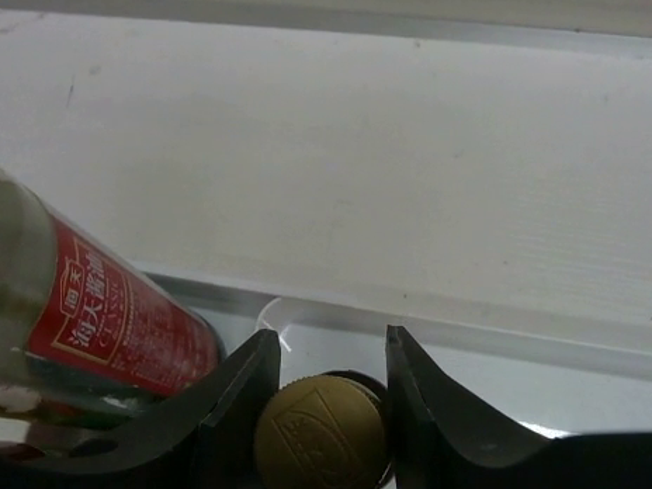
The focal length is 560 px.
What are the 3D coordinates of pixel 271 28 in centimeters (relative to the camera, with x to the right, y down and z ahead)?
(-3.5, -14.2, 37.1)

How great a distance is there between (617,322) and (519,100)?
5.51 inches

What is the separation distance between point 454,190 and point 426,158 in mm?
26

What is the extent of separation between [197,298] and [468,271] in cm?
14.4

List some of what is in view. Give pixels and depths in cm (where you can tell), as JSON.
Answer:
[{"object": "small amber bottle", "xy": [321, 444], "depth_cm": 10.9}, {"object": "tall clear black-capped bottle", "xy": [68, 321]}]

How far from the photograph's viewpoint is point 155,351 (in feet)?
0.648

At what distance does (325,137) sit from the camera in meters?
0.332

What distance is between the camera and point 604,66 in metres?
0.323

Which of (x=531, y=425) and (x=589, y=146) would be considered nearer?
(x=531, y=425)

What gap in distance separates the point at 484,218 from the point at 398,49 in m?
0.127

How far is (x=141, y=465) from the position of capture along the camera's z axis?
2.39 inches

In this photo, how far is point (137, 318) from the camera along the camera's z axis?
0.184m

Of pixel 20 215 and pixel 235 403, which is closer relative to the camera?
pixel 235 403

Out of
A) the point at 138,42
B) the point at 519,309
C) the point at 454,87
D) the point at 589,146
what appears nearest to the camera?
the point at 519,309

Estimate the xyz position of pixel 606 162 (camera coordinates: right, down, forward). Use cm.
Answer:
(15.5, -4.6, 30.0)

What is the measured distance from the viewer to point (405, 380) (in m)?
0.104

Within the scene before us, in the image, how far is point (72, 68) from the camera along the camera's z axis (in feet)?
1.257

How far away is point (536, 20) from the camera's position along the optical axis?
0.357m
